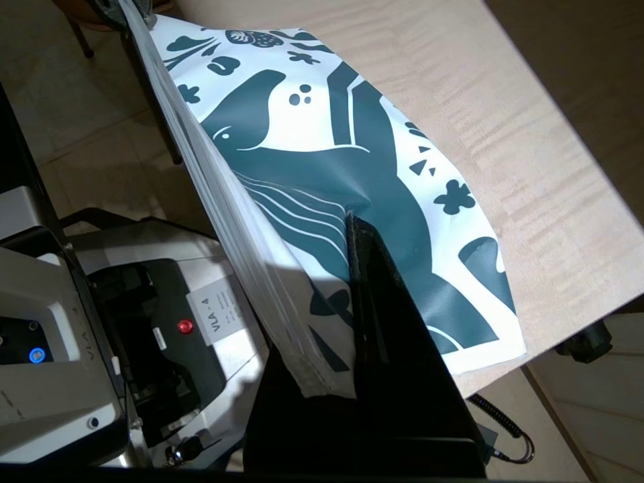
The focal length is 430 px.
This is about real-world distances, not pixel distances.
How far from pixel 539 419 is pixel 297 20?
105.0 cm

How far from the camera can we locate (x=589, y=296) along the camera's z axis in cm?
30.2

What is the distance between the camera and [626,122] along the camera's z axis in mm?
333

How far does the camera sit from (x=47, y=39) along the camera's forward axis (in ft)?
3.797

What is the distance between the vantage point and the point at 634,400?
732 mm

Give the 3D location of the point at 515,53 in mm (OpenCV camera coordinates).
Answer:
(150, -146, 340)

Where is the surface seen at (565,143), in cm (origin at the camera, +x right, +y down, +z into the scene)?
(17.9, -7.3, 32.6)

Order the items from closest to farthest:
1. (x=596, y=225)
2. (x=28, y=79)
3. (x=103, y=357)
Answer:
(x=596, y=225), (x=103, y=357), (x=28, y=79)

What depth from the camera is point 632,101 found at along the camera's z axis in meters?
0.337

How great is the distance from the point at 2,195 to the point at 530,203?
523 mm

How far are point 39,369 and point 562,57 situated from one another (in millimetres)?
473

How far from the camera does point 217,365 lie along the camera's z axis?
757 millimetres

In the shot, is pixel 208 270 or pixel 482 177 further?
pixel 208 270

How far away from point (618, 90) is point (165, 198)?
96.1 cm

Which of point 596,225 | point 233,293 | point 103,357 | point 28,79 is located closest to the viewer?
point 596,225

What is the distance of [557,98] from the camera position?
0.334 m

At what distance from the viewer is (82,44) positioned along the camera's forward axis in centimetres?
112.2

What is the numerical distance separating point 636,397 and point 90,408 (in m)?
0.813

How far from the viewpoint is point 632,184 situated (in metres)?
0.322

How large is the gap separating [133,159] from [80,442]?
824mm

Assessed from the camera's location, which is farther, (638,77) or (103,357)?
(103,357)

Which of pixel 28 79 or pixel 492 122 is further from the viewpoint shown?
pixel 28 79

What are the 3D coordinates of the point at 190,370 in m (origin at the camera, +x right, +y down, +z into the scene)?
(-0.233, 0.228, 0.755)
